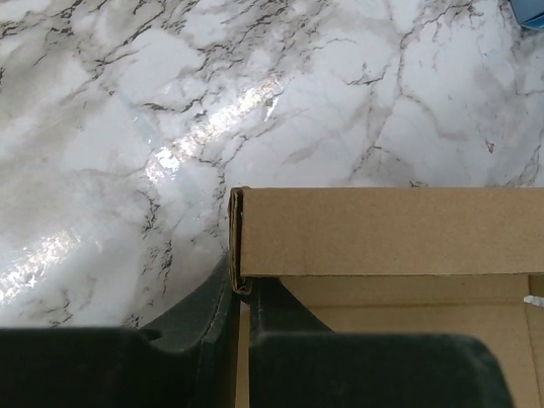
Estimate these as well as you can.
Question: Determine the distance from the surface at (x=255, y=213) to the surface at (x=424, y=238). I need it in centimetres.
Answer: Close to 4.2 cm.

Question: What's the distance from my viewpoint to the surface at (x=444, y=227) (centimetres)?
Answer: It's 9.7 cm away.

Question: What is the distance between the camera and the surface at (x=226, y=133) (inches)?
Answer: About 7.7 in from the camera.

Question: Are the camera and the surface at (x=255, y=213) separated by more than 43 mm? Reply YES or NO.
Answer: YES

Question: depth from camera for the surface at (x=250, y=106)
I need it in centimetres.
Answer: 20.2 cm, roughly.

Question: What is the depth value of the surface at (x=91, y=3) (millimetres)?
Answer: Estimated at 180 mm.

